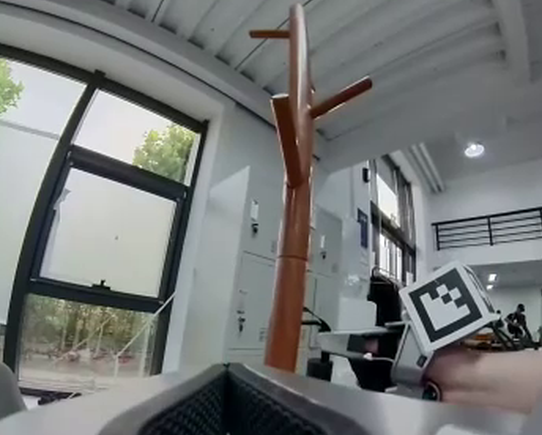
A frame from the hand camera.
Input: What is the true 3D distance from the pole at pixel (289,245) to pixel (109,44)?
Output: 74.1 inches
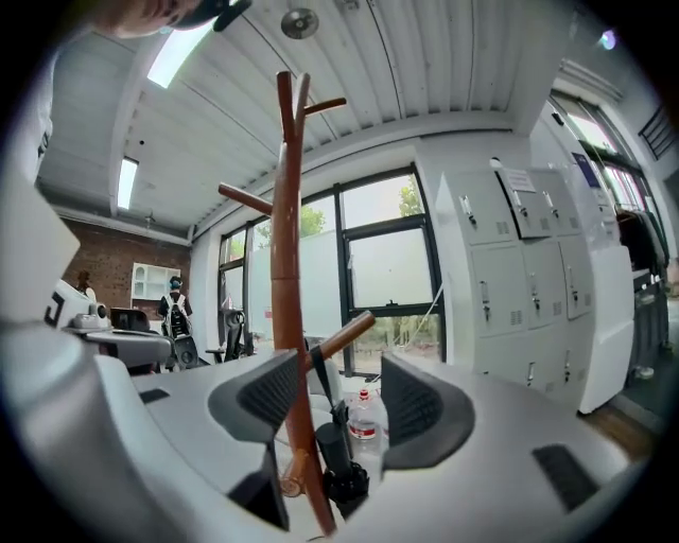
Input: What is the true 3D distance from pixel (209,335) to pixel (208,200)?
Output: 95.1 inches
